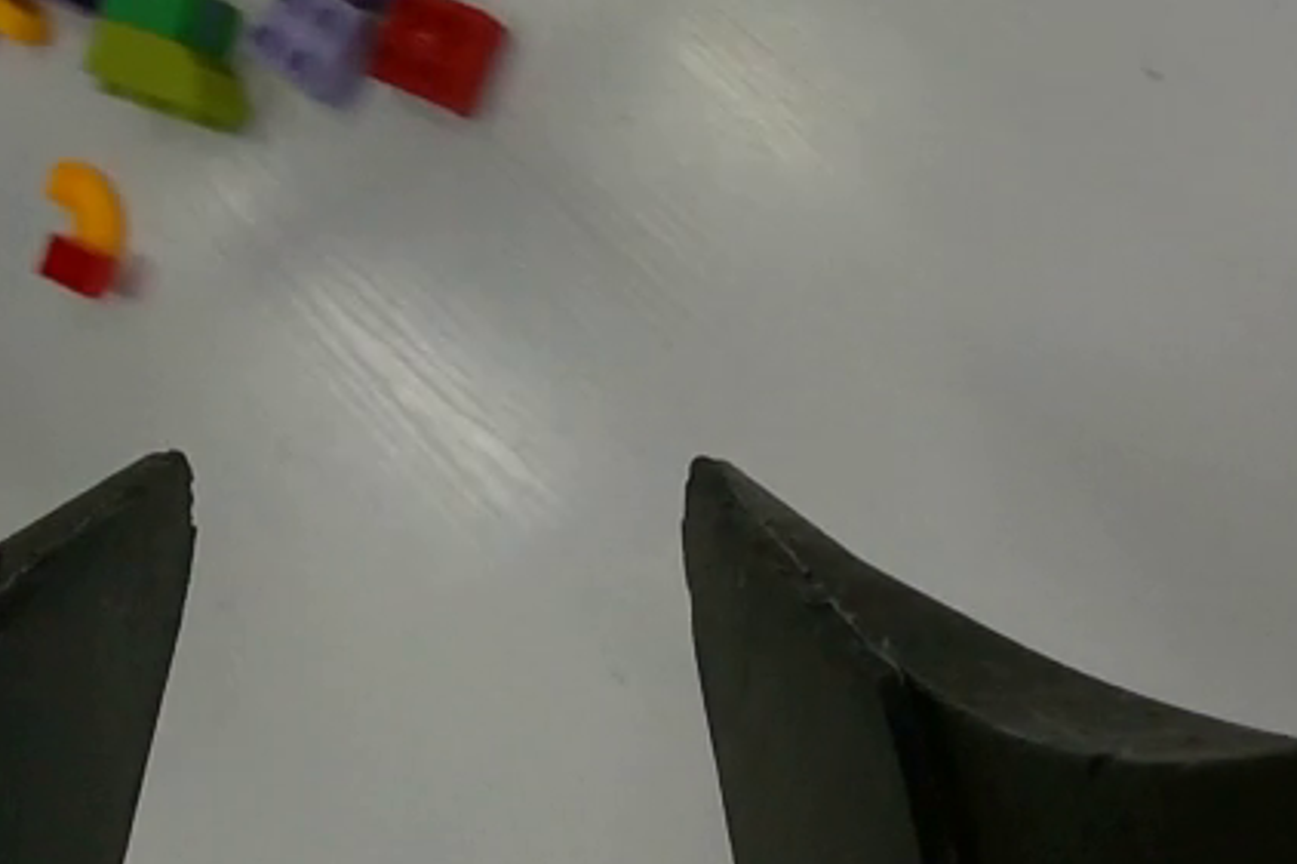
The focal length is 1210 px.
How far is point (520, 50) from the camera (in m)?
0.379
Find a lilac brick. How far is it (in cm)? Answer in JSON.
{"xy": [305, 35], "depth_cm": 38.4}
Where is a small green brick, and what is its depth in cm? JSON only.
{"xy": [139, 66], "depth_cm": 39.2}
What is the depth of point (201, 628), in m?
0.413
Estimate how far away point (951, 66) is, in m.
0.335
